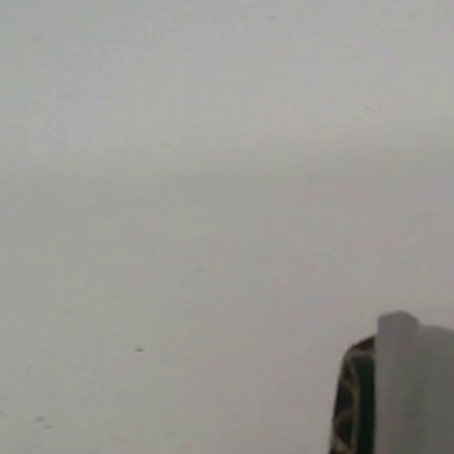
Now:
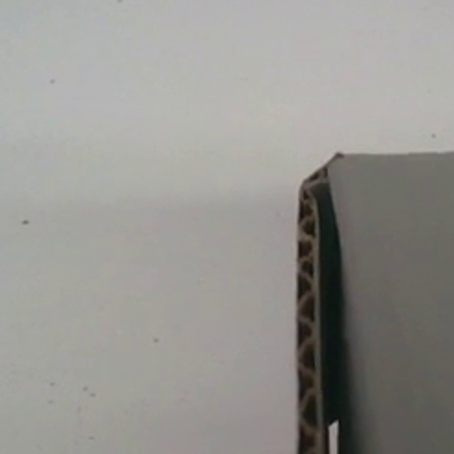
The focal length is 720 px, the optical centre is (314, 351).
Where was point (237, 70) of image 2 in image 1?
[274, 6]
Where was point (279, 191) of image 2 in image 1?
[325, 146]
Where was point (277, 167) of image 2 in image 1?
[323, 117]
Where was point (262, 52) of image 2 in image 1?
out of view
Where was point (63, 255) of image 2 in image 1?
[40, 242]
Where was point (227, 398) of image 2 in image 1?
[248, 425]
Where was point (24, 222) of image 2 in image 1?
out of view
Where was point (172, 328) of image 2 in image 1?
[176, 331]
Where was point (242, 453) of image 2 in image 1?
out of view
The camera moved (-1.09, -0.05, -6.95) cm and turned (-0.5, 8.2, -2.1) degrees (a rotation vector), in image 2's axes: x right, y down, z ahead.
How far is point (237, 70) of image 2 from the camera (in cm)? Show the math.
In image 1: (274, 6)
Lens distortion: small
Corrected for the turn = (274, 6) rotated by (0.5, -8.2, 2.1) degrees = (182, -11)
Disparity in y = -11 - 70 = -81 px
Pixels from centre = -11 - 351 = -362 px
Depth = (focal length × move down - pixels from centre × move ahead) / disparity = (720 × (-0.05) - (-362) × (-6.95)) / (-81) = (-36 - 2515.9) / (-81) = -2551.9 / (-81) = 31.5 cm
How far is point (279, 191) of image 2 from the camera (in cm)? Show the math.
In image 1: (325, 146)
Lens distortion: small
Corrected for the turn = (325, 146) rotated by (0.5, -8.2, 2.1) degrees = (229, 136)
Disparity in y = 136 - 191 = -55 px
Pixels from centre = 136 - 351 = -215 px
Depth = (focal length × move down - pixels from centre × move ahead) / disparity = (720 × (-0.05) - (-215) × (-6.95)) / (-55) = (-36 - 1494.25) / (-55) = -1530.25 / (-55) = 27.8 cm
